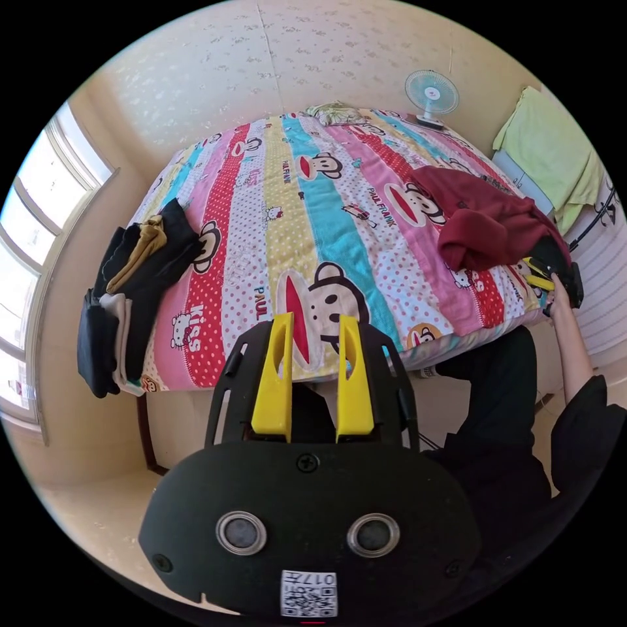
Tell me: pixel (256, 199) or pixel (453, 217), which is nearer the camera? Return JSON.
Answer:
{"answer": "pixel (453, 217)"}
Tell me: pixel (324, 378) or pixel (371, 267), which is nearer the camera? Return JSON.
Answer:
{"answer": "pixel (324, 378)"}
Tell me how far into the scene pixel (443, 266) sits, measured from the camera. (Unit: cm) Return JSON.
Answer:
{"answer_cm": 39.2}
How far away from the viewer does pixel (312, 373) sit? (Unit: cm) Return JSON.
Answer:
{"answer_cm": 36.4}
Camera-to-pixel (301, 319) range? (Unit: cm) Return JSON.
Answer:
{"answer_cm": 38.5}
What's the as-the-crow-flies distance from pixel (256, 199) to pixel (443, 266)? (Unit: cm) Return JSON.
Answer:
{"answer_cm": 61.6}
Measure the straight-line distance from pixel (301, 319) to pixel (371, 267). (Unit: cm) Return JSON.
Answer:
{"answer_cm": 20.9}
what's the real distance pixel (453, 217) to pixel (312, 373)
(Unit: cm) Return JSON.
Answer:
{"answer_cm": 48.1}
